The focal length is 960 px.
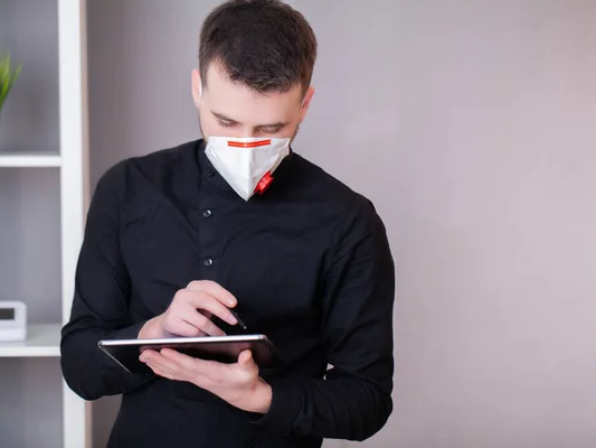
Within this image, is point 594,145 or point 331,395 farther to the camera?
point 594,145

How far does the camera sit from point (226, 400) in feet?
5.53

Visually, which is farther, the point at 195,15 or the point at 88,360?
the point at 195,15

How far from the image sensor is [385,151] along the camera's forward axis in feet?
9.16

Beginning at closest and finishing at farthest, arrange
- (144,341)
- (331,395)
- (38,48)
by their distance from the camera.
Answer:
(144,341) < (331,395) < (38,48)

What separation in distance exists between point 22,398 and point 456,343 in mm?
1273

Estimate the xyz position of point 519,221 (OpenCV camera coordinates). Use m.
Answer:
(0.66, -0.01, 2.84)

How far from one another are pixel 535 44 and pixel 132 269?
1533mm

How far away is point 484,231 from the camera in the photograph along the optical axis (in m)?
2.84

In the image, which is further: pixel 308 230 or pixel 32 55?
pixel 32 55

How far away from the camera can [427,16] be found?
9.06ft

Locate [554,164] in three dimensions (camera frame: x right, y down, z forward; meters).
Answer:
(0.76, -0.18, 2.84)

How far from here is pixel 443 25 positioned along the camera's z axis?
2770 mm

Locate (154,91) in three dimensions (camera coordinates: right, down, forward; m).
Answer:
(-0.40, -0.37, 2.71)

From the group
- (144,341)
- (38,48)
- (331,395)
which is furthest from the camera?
(38,48)

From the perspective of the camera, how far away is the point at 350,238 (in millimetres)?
1835

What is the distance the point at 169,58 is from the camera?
8.87 ft

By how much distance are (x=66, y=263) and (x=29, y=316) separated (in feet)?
1.46

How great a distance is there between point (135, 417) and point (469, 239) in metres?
1.33

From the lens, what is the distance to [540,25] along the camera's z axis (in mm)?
2803

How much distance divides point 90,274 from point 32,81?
1018 millimetres

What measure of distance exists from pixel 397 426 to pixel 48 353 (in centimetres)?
110

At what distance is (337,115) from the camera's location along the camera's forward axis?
276cm
